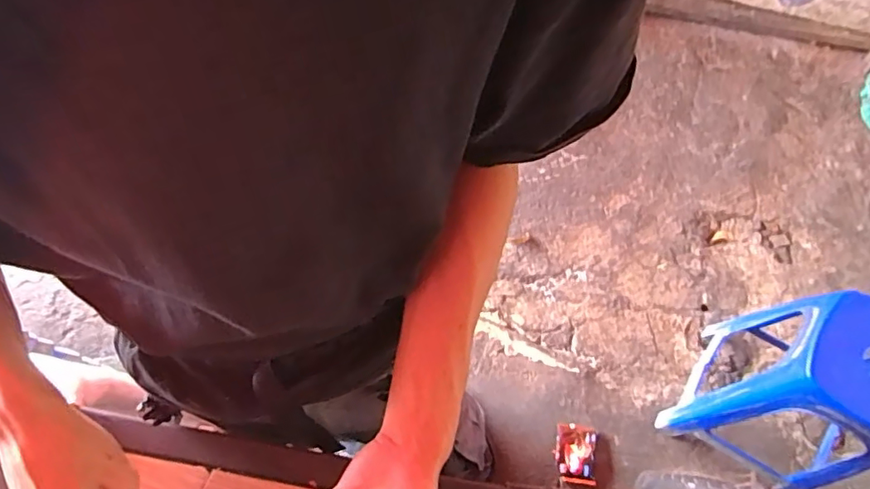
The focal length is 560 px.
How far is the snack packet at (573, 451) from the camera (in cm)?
137.1
